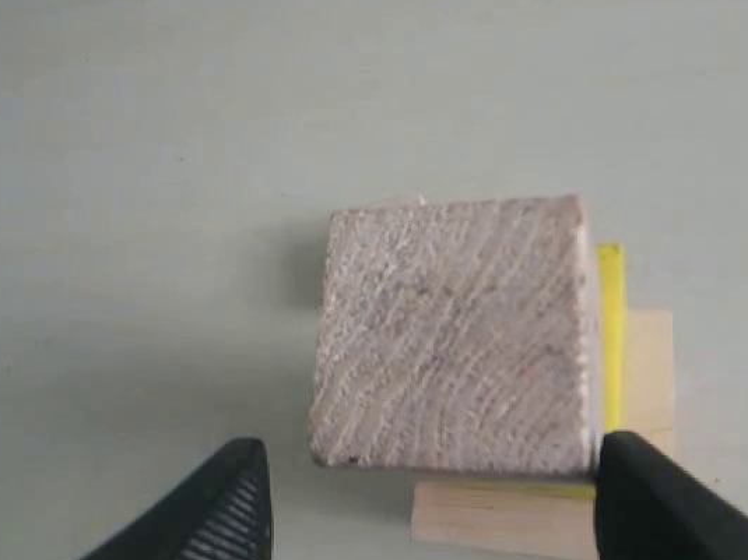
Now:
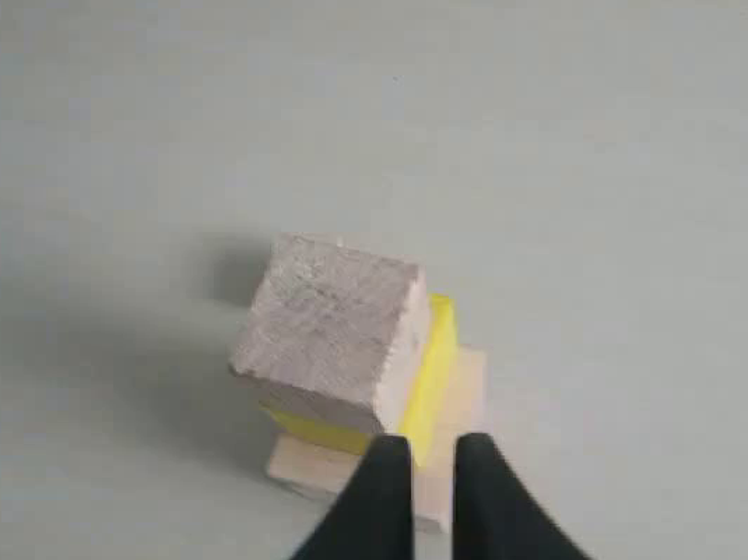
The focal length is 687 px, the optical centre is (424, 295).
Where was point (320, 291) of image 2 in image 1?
[420, 287]
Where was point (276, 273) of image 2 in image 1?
[340, 278]
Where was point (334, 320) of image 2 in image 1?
[461, 332]
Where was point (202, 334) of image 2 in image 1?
[287, 358]
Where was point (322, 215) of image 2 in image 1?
[388, 177]
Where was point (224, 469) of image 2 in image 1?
[356, 518]
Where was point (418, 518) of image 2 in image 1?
out of view
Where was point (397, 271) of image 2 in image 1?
[542, 216]
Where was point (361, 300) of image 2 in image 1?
[496, 287]
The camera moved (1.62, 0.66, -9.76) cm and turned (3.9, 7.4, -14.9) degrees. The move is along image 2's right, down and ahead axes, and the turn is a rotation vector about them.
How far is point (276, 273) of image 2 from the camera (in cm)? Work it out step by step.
Same point in image 1: (340, 278)
Lens distortion: small
With the camera's turn undone = (340, 278) rotated by (-3.9, -7.4, 14.9) degrees = (250, 291)
Disparity in x = 250 - 276 = -26 px
Pixels from centre = 250 - 424 = -174 px
Depth = (focal length × move right - pixels from centre × move ahead) / disparity = (687 × 1.62 - (-174) × (-9.76)) / (-26) = (1112.94 - 1698.24) / (-26) = -585.3 / (-26) = 22.5 cm
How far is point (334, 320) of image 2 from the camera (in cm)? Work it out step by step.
Same point in image 1: (461, 332)
Lens distortion: small
With the camera's turn undone = (461, 332) rotated by (-3.9, -7.4, 14.9) degrees = (356, 376)
Disparity in y = 376 - 320 = 56 px
Pixels from centre = 376 - 295 = 81 px
Depth = (focal length × move down - pixels from centre × move ahead) / disparity = (687 × 0.66 - 81 × (-9.76)) / 56 = (453.42 - (-790.56)) / 56 = 1243.98 / 56 = 22.2 cm
